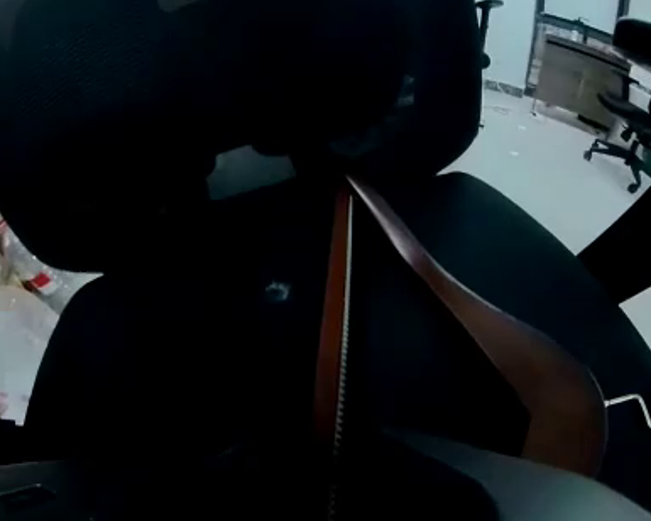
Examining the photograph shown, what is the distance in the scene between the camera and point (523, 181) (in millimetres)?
1429

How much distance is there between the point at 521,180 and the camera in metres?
1.444

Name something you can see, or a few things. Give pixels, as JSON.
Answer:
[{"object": "curved shoulder", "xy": [497, 329]}]

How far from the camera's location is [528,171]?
59.88 inches

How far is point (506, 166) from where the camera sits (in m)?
1.562
